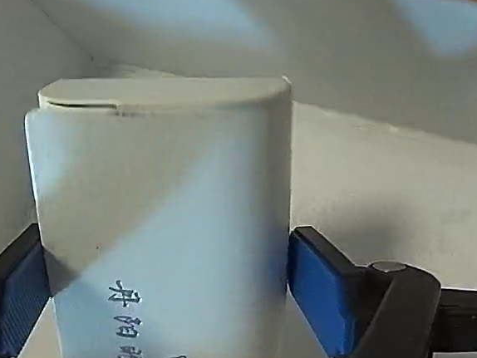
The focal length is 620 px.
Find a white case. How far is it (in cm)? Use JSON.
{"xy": [159, 203], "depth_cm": 11.7}
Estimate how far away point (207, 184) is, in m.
0.115
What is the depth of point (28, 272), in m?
0.116
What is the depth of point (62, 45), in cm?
25.8
